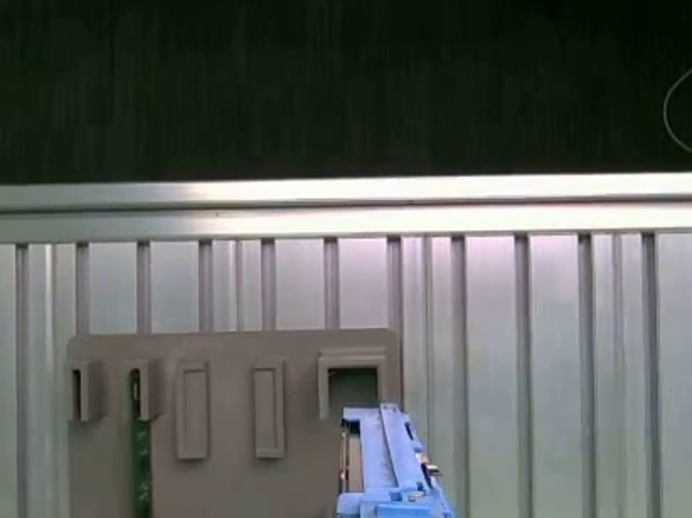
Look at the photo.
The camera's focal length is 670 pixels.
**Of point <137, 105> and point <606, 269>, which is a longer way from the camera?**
Point <137, 105>, by depth.

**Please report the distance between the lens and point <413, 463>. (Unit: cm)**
Around 18.1 cm.

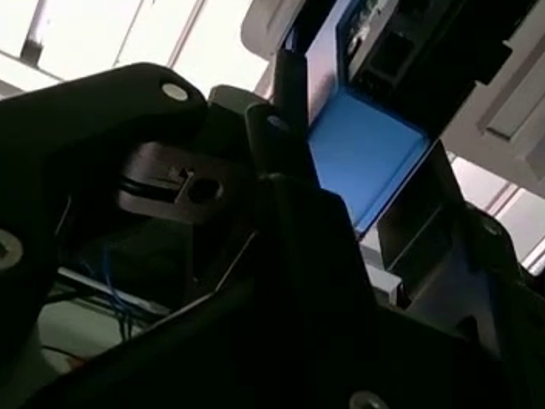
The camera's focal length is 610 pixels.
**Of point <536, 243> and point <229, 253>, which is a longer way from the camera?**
Point <536, 243>, by depth.

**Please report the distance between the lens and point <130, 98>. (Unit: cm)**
Around 10.1 cm.

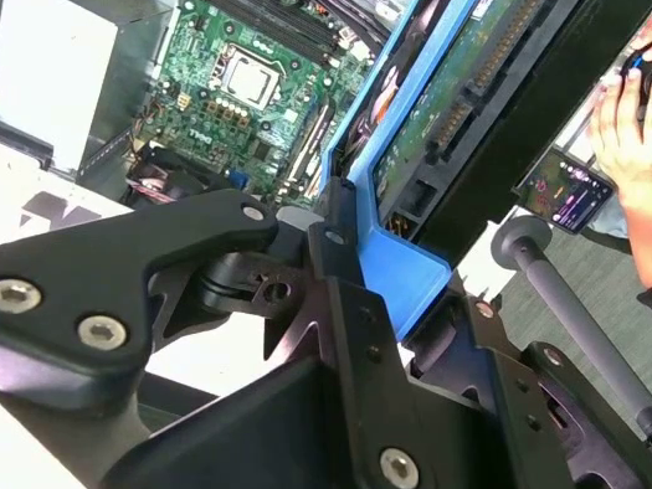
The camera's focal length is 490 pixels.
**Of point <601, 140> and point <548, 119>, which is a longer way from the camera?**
Point <601, 140>, by depth.

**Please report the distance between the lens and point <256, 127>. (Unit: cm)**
Around 56.4 cm.

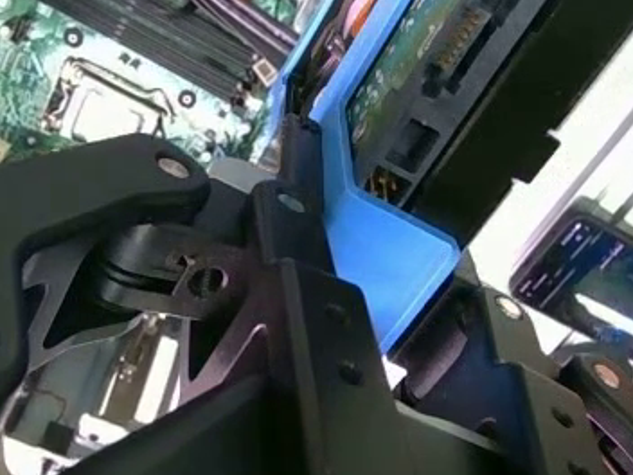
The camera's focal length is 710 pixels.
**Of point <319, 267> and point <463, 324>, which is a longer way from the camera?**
Point <463, 324>, by depth.

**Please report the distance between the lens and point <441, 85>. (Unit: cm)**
Around 12.2 cm.

